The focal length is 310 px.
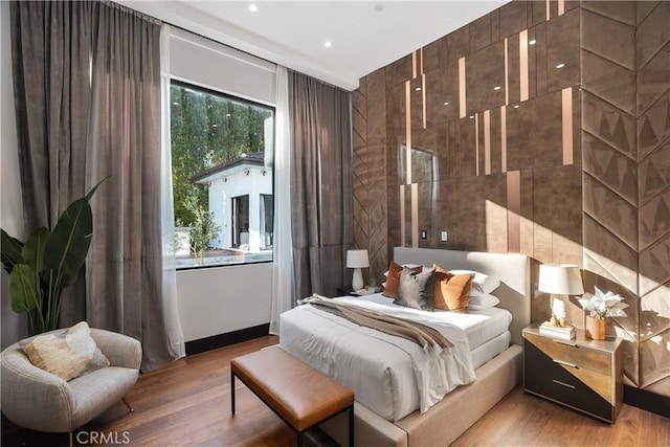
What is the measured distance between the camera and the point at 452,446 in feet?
6.77

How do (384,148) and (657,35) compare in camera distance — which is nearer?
(657,35)

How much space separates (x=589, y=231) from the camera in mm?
2730

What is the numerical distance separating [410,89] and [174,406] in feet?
14.1

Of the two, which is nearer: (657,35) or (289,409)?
(289,409)

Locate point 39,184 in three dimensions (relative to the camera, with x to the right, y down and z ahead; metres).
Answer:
(-2.46, -0.32, 2.61)

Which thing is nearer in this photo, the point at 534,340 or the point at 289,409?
the point at 289,409

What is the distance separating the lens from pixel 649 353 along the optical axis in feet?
8.09

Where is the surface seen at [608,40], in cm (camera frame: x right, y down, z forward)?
(229, -153, 262)

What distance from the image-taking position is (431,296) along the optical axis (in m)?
3.02

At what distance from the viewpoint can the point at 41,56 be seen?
2623 mm

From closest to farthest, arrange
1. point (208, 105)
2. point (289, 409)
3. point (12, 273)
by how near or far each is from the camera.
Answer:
point (289, 409), point (12, 273), point (208, 105)

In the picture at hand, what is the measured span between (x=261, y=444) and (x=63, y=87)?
10.8ft

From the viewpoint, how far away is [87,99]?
282cm

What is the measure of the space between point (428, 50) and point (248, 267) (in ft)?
11.7

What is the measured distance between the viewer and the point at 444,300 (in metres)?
2.98

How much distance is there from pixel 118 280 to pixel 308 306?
70.2 inches

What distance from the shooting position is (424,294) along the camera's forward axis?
3.03 m

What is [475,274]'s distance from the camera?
3148 millimetres

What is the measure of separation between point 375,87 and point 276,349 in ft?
12.5

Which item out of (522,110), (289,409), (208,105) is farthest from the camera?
(208,105)

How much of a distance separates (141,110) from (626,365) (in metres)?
4.90

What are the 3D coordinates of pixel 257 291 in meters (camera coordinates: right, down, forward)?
(-1.02, 0.89, 4.09)
